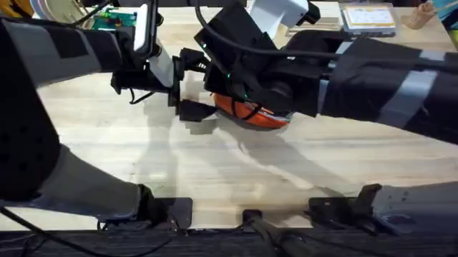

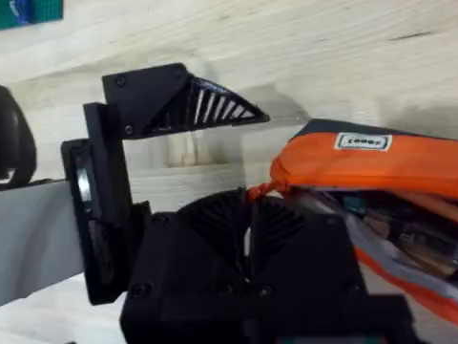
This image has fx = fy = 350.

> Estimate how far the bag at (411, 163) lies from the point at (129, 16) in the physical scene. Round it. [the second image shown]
35 centimeters
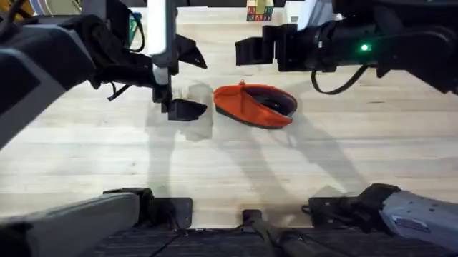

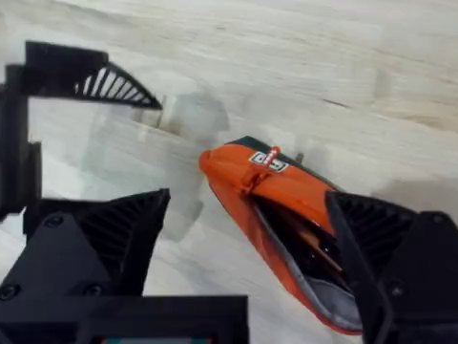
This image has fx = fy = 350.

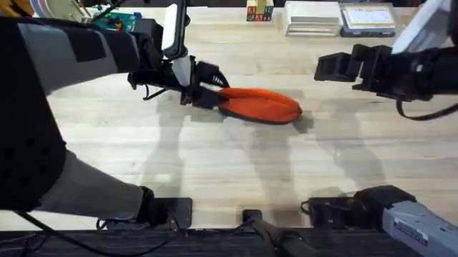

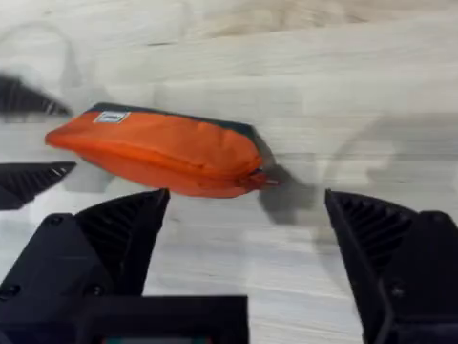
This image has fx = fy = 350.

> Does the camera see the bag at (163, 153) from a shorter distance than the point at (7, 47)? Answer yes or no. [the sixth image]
yes
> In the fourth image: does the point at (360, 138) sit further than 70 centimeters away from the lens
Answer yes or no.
no
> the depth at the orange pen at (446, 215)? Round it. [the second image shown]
21 centimeters
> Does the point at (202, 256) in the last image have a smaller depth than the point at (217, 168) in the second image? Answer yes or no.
no
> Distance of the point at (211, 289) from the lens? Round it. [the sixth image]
41 centimeters
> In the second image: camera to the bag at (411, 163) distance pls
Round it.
20 centimeters
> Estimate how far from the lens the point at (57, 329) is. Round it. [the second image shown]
48 centimeters
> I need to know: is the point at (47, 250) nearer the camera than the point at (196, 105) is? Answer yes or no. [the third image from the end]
yes
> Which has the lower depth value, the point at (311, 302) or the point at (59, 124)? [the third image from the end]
the point at (311, 302)
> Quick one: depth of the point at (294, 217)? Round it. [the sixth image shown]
38 centimeters
